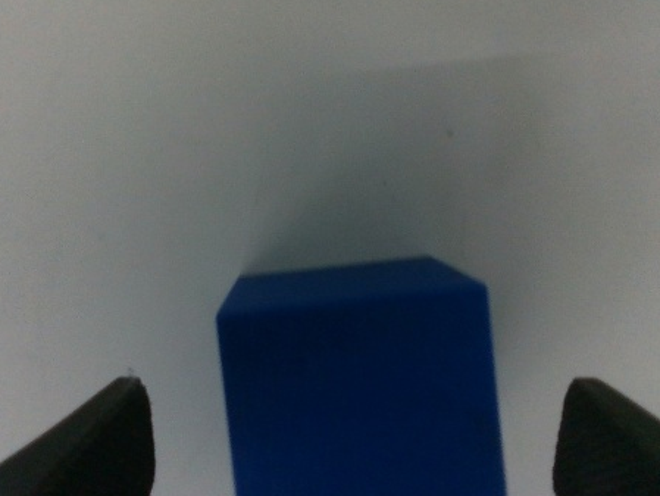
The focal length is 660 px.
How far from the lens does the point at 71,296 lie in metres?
0.162

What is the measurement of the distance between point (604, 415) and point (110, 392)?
7.8cm

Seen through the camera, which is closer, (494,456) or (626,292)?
(494,456)

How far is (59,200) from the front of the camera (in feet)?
0.524

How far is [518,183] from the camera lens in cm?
16.4

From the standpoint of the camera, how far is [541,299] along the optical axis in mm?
166

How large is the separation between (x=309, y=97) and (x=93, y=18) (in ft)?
0.179

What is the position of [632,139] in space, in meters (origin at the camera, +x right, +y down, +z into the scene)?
(0.074, -0.026, 0.165)

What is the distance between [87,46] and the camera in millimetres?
158

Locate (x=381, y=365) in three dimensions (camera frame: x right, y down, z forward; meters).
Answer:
(0.009, 0.020, 0.111)

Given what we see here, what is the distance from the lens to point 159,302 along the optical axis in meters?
0.163

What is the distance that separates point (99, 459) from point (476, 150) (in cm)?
11.1

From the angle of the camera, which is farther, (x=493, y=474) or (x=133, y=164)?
(x=133, y=164)

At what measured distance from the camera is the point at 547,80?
163 millimetres

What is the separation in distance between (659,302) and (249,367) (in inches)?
4.39

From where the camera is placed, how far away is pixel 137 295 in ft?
0.534

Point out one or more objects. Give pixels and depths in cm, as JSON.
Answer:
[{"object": "blue cube", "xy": [356, 386], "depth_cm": 11.1}]
